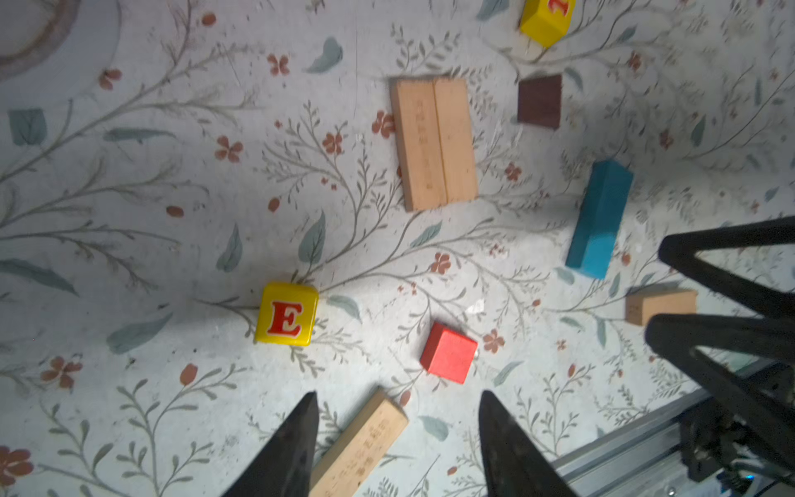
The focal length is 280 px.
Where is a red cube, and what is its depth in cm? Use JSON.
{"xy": [448, 354], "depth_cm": 19.0}
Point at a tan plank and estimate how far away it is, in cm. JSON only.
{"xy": [451, 95], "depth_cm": 18.1}
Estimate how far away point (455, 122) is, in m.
0.183
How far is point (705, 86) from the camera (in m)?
0.281
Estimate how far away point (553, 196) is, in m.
0.230
